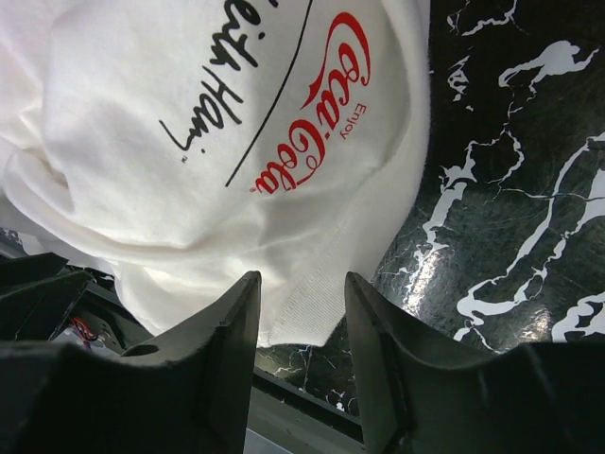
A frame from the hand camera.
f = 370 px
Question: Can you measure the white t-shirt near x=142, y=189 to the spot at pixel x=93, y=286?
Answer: ~328 mm

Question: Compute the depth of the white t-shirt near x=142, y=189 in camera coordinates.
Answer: ~127 mm

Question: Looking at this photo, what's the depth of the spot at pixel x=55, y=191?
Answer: ~164 mm

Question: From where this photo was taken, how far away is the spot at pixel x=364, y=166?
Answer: ~134 mm

